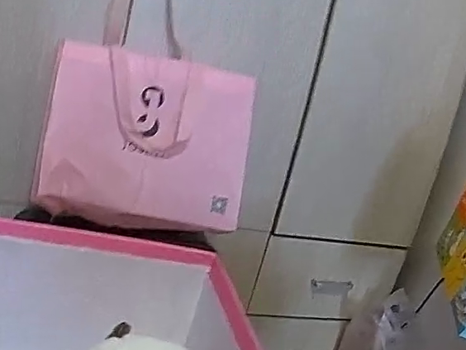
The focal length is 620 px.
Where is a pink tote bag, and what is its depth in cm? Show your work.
Position in the image: (144, 138)
Opposite edges: (55, 79), (252, 110)
Size in pixels = √((252 - 55)² + (110 - 79)²) = 199 px
Real size ≈ 31.4 cm
Distance = focal length · real size / size in pixels = 620 · 31.4 / 199 = 97.8 cm
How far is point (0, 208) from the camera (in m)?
1.069
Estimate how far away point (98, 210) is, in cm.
93.7
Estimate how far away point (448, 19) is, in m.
1.049
